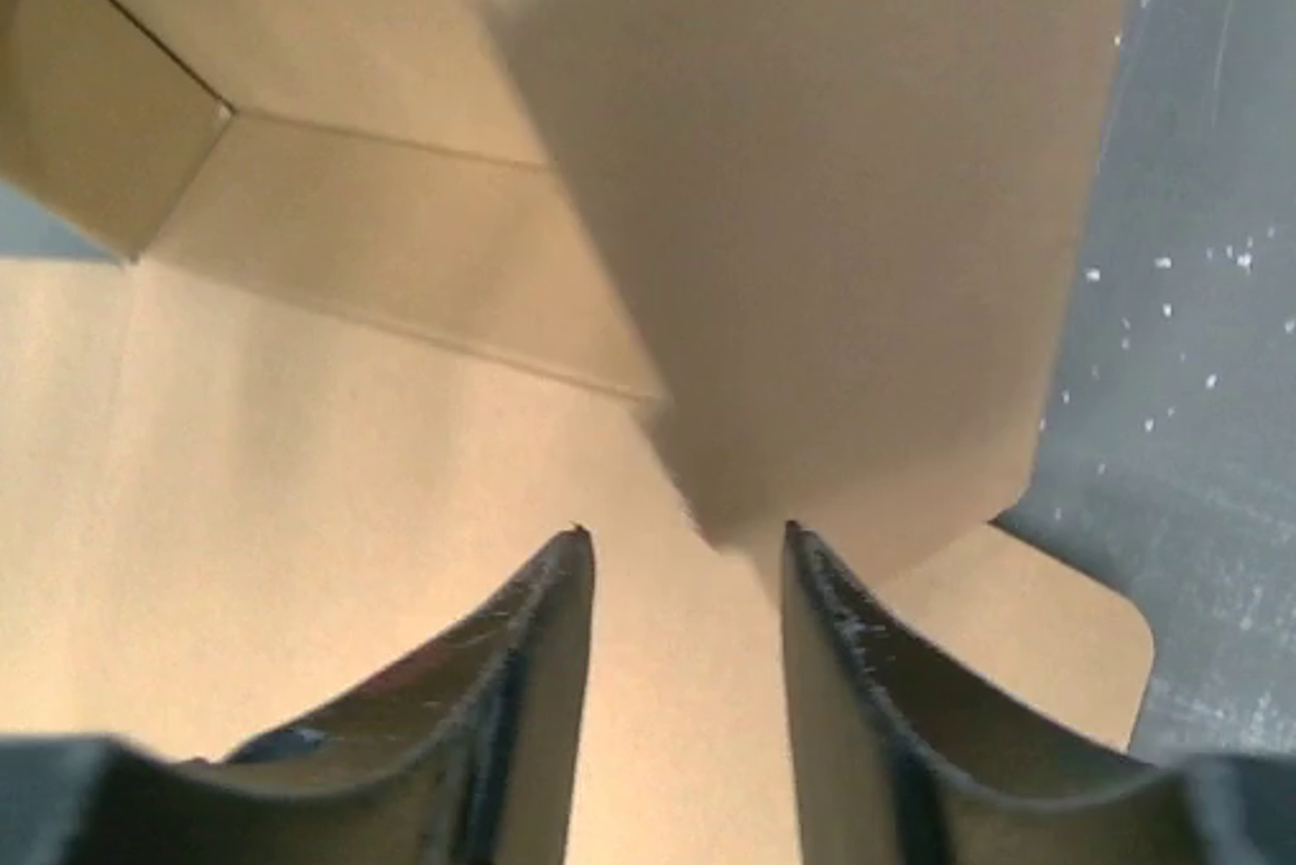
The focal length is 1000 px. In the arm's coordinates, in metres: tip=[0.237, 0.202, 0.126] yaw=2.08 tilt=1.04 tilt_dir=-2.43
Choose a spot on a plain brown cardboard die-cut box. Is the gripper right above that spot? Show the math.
Plain brown cardboard die-cut box: at (284, 488)
Spot straight below the gripper: (836, 548)
Error right in the image ≈ -0.170 m
Error up in the image ≈ 0.017 m
Image right, in the arm's axes = (cos(yaw), sin(yaw)) = (cos(2.08), sin(2.08)) = (-0.487, 0.873)
Image up, in the arm's axes = (-sin(yaw), cos(yaw)) = (-0.873, -0.487)
Move = error right · image right + error up · image up = -0.170 · (-0.487, 0.873) + 0.017 · (-0.873, -0.487) = (0.068, -0.157) m
New position = tip + move = (0.237, 0.202) + (0.068, -0.157) = (0.305, 0.045) m
Length of the move = √(0.068² + (-0.157)²) = 0.171 m
Lined up (within 0.02 m)? 0.171 ≥ 0.02, so no
